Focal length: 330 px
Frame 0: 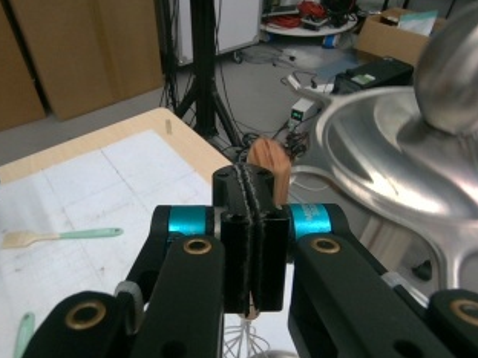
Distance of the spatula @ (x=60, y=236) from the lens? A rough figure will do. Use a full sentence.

From the lens, the spatula @ (x=60, y=236) is about 2 feet away.

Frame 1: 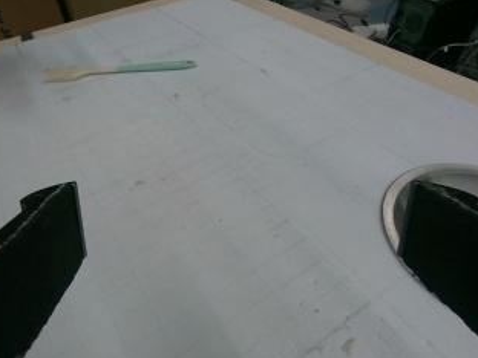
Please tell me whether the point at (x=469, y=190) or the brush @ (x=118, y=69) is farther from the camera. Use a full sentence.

Of the point at (x=469, y=190) and the brush @ (x=118, y=69), the one farther from the camera is the brush @ (x=118, y=69).

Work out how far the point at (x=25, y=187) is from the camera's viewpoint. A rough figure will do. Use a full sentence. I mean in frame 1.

The point at (x=25, y=187) is at a depth of 1 foot.

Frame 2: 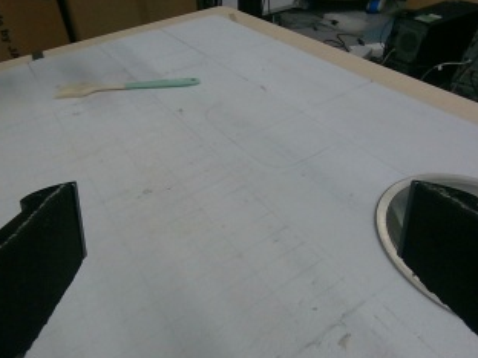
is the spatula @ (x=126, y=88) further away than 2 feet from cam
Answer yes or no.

No.

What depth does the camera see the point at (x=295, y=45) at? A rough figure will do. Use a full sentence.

The camera sees the point at (x=295, y=45) at a depth of 2 feet.

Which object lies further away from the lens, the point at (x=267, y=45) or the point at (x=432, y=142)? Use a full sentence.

Of the point at (x=267, y=45) and the point at (x=432, y=142), the one farther from the camera is the point at (x=267, y=45).

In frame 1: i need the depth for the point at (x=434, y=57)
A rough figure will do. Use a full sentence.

The depth at the point at (x=434, y=57) is 5 feet.

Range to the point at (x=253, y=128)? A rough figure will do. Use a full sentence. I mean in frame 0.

Seen from the camera, the point at (x=253, y=128) lies at a depth of 6 feet.

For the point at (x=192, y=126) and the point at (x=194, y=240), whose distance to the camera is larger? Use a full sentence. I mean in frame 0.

Between the point at (x=192, y=126) and the point at (x=194, y=240), the more distant from the lens is the point at (x=192, y=126).

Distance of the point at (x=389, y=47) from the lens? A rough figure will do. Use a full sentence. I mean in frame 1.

The camera is separated from the point at (x=389, y=47) by 5 feet.

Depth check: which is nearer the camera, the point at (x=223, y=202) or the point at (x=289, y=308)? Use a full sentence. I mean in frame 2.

The nearer to the camera, of the point at (x=223, y=202) and the point at (x=289, y=308), is the point at (x=289, y=308).

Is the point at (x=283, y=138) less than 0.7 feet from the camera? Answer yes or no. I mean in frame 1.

No.

